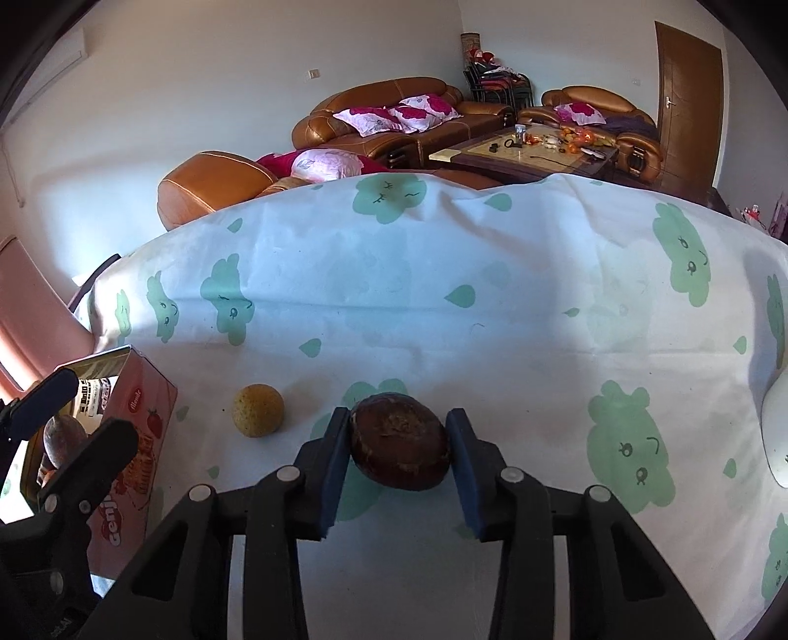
Width-wise, the dark brown wrinkled fruit at 400,446 comes in at 3 cm.
In the depth comparison of the small yellow fruit at 257,410 and the dark brown wrinkled fruit at 400,446, the closer one is the dark brown wrinkled fruit.
